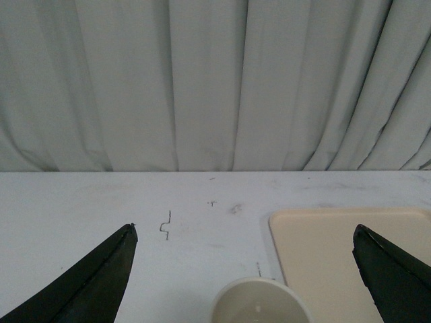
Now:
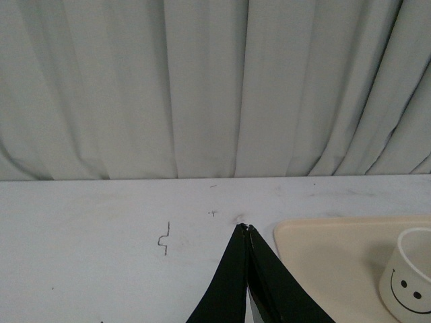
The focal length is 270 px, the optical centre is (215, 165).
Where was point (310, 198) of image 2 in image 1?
[304, 191]
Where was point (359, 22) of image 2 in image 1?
[351, 25]
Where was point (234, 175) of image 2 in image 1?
[232, 168]
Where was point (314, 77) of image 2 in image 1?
[308, 76]
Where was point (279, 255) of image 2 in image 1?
[273, 241]
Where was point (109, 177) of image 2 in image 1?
[113, 169]
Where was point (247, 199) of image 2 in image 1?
[244, 191]
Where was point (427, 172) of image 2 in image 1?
[417, 168]
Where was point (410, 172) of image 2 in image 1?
[400, 168]
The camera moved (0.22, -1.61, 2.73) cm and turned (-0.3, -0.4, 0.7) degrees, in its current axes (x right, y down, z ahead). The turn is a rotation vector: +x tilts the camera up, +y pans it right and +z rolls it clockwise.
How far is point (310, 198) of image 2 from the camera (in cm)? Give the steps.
Match in image 1: (304, 191)
Lens distortion: small
Corrected for the turn = (304, 191) rotated by (0.3, 0.4, -0.7) degrees = (306, 189)
Disparity in y = 189 − 198 = -9 px, too small to triangulate
Estimated depth ≈ 51.7 cm
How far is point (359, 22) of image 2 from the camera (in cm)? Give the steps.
Match in image 1: (351, 25)
Lens distortion: small
Corrected for the turn = (351, 25) rotated by (0.3, 0.4, -0.7) degrees = (352, 21)
Disparity in x = 352 − 359 = -7 px, too small to triangulate
Estimated depth ≈ 39.6 cm
